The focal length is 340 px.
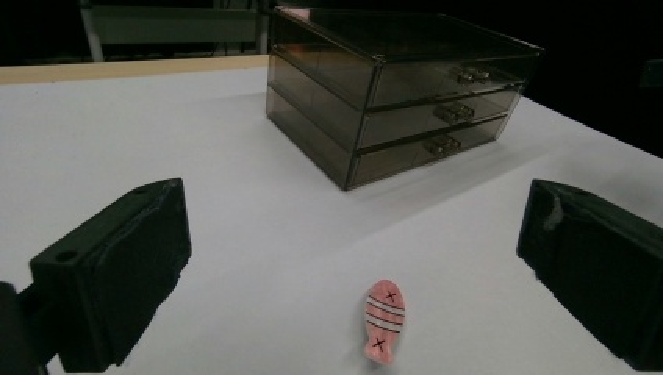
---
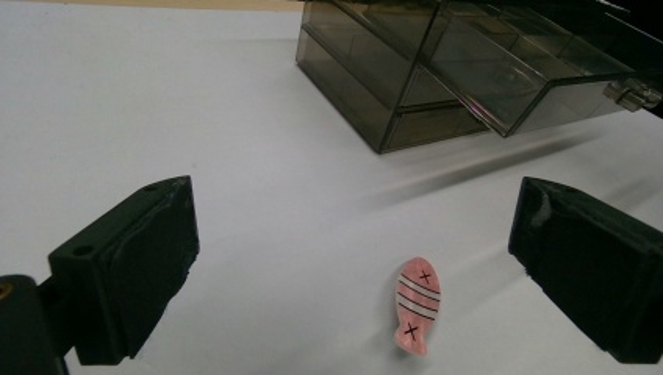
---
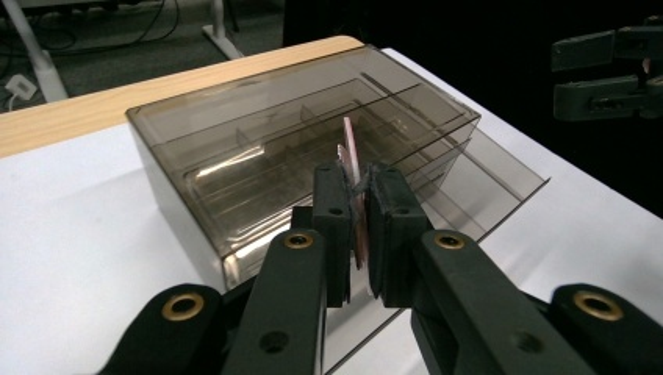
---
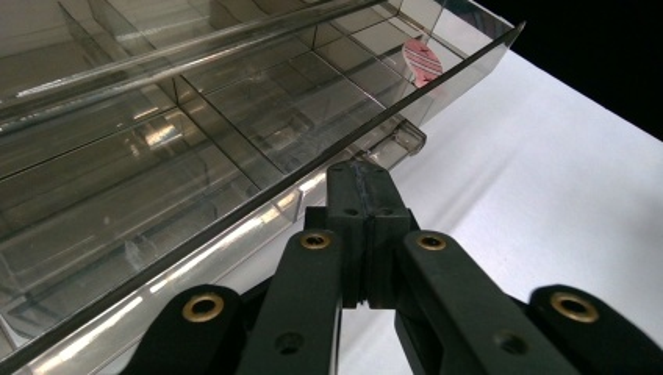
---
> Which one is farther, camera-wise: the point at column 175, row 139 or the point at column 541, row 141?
The point at column 541, row 141
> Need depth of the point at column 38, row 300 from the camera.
~5 in
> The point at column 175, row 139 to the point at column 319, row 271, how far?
~7 in
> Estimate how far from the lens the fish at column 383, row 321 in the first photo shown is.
~7 in
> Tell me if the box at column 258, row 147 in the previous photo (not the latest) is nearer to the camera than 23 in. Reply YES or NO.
YES
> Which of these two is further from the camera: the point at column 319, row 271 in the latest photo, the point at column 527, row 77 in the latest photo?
The point at column 527, row 77 in the latest photo
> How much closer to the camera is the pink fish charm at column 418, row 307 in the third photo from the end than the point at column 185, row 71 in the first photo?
10 in
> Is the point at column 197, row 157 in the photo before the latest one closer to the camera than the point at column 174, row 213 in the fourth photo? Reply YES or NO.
NO
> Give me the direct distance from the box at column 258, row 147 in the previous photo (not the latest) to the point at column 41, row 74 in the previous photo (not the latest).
~61 in
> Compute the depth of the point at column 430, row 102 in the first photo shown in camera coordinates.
~11 in
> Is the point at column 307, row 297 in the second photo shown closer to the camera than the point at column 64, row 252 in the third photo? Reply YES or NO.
YES
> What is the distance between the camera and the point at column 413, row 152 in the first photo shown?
~12 in
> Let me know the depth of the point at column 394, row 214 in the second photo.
~8 in
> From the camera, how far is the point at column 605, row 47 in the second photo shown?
~11 in
